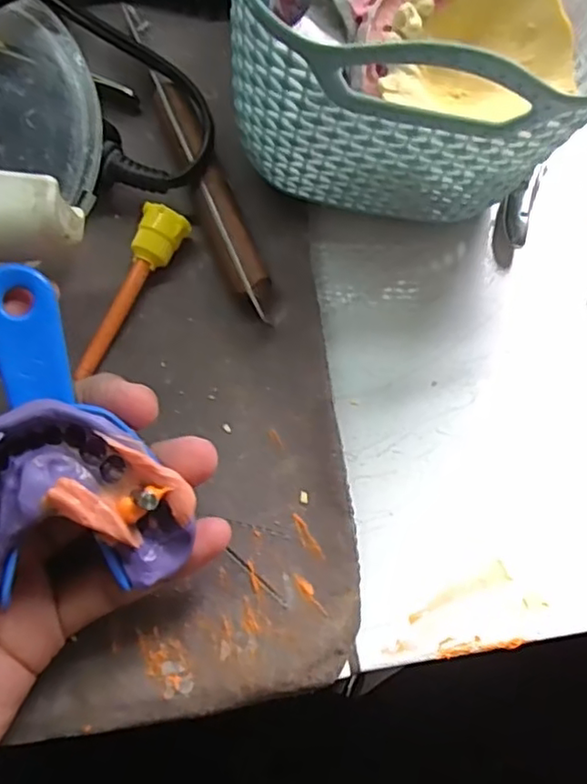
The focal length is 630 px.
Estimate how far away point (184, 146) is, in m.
0.227
